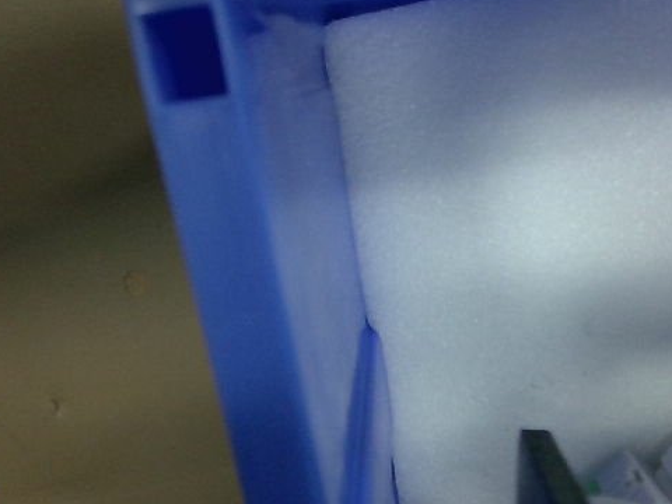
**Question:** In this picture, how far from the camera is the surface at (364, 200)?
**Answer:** About 0.203 metres.

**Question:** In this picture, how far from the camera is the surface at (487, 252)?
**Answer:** About 0.205 metres.

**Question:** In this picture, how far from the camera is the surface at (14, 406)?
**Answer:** About 0.241 metres.

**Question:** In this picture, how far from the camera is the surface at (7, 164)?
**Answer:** About 0.222 metres.

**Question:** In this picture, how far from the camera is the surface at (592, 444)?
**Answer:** About 0.214 metres.

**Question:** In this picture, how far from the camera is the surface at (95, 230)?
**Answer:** About 0.224 metres.

